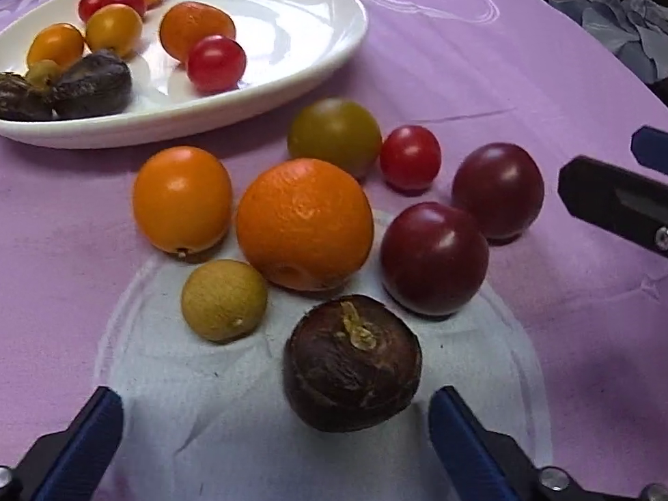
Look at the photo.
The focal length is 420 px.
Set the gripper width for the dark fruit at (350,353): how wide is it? 4.2 centimetres
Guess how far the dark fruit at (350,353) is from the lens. 11.4 centimetres
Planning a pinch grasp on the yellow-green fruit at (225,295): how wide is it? 2.6 centimetres
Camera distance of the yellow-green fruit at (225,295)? 12.4 centimetres
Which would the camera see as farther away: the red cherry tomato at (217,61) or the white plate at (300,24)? the white plate
